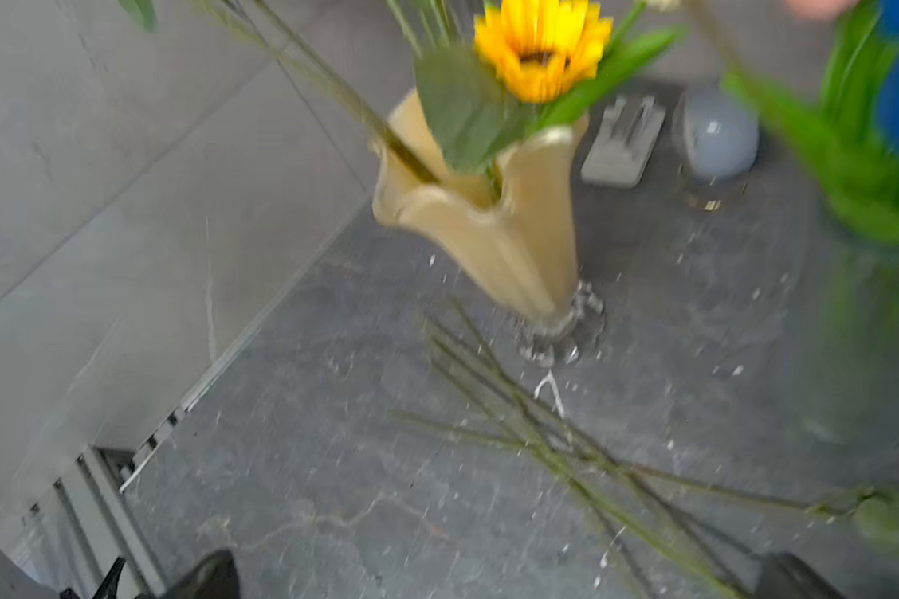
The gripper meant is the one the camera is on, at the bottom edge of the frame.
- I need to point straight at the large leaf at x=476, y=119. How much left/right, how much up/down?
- Just 0.019 m left and 0.031 m up.
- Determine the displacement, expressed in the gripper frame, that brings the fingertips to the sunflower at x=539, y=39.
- Estimate: 0.014 m right, 0.064 m up and 0.243 m forward.
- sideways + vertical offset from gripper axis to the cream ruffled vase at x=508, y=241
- To center the cream ruffled vase at x=508, y=241 on the tool axis, the gripper moves 0.003 m left and 0.046 m down.
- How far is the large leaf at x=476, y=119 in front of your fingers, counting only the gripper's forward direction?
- Looks like 0.214 m.
